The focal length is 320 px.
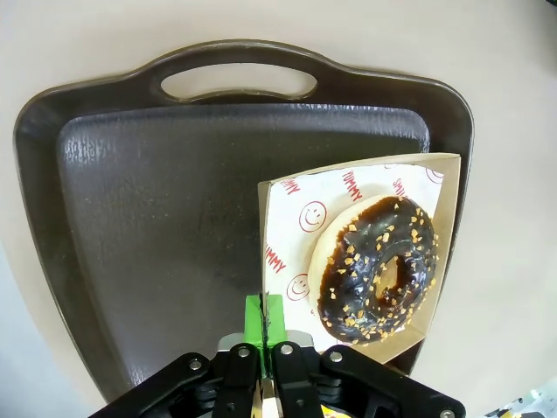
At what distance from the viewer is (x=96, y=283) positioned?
211mm

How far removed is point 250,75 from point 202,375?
15.5 cm

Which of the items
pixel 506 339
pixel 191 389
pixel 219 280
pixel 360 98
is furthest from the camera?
pixel 506 339

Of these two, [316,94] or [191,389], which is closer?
[191,389]

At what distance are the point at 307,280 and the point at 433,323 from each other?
18.2cm

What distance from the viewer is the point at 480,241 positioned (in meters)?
0.240

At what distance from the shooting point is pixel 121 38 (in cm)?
15.9

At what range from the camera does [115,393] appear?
246 mm

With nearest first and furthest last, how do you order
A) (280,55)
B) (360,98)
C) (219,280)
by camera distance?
(280,55) → (360,98) → (219,280)

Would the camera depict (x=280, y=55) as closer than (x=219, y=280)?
Yes

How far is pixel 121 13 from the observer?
0.153m

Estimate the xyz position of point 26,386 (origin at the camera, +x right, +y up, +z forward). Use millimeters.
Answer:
(-323, -227, 265)

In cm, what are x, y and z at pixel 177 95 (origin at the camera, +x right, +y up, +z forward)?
(-5.9, 6.7, 17.3)

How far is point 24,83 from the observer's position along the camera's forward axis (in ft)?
0.513

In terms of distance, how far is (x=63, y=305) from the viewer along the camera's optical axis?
190 mm

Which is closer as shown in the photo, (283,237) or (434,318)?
(283,237)

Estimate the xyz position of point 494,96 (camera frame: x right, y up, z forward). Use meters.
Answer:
(0.168, 0.088, 0.196)

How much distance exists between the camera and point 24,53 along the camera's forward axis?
0.148 metres

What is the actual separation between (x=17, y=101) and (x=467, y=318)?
1.437 ft

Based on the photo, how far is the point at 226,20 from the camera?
16.4cm

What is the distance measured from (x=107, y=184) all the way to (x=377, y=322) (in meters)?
0.188

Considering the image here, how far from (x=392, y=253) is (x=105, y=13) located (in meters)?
0.222

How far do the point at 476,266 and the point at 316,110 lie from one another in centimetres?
20.5
